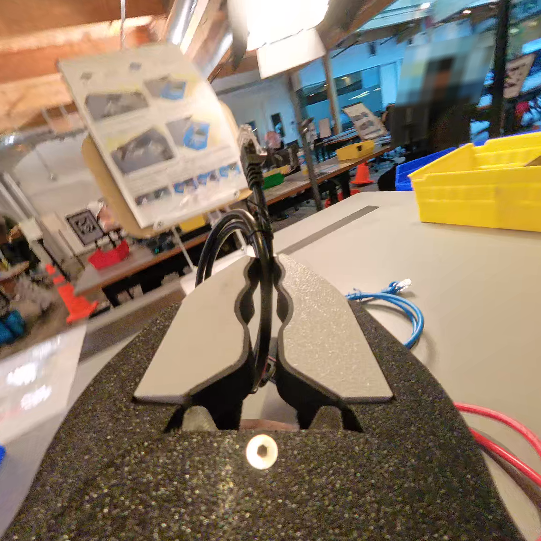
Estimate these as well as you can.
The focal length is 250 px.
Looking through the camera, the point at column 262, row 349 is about 13.2 centimetres away.
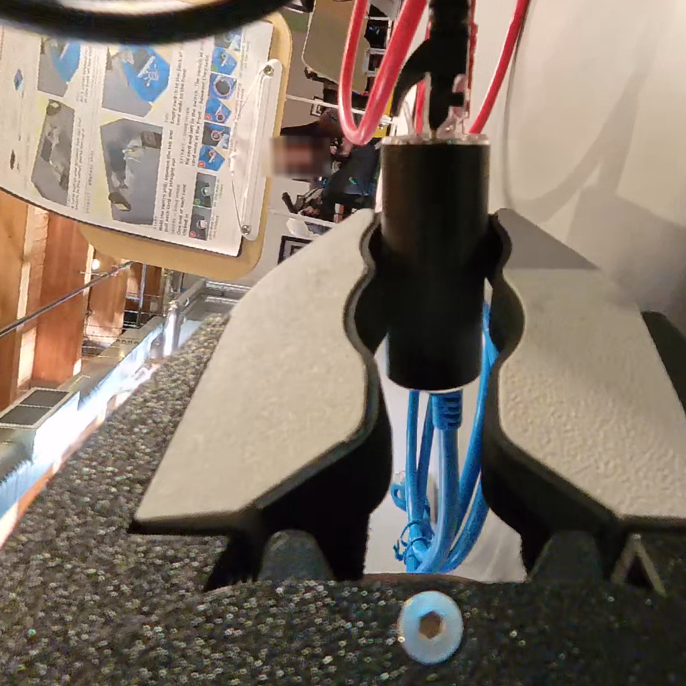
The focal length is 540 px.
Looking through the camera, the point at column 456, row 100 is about 9.9 centimetres away.
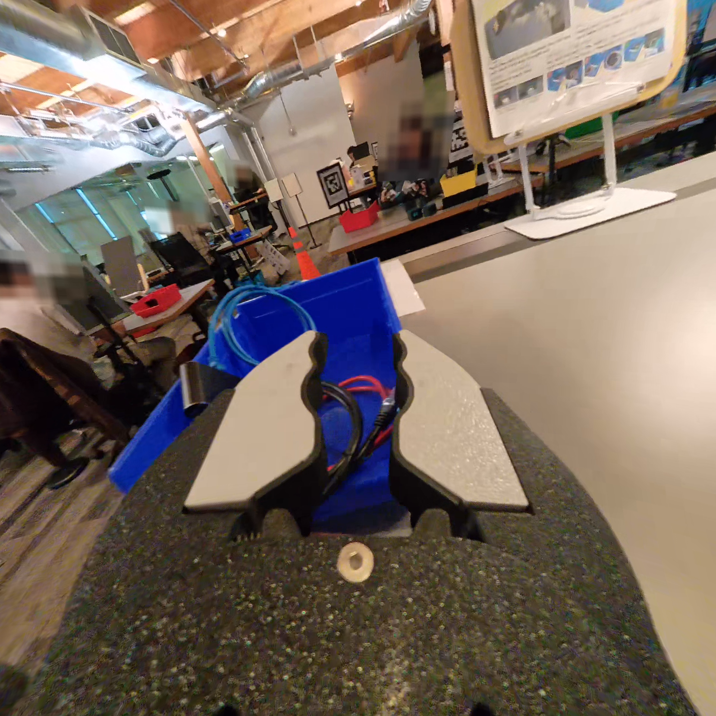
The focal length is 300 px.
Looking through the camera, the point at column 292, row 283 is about 43.4 centimetres away.
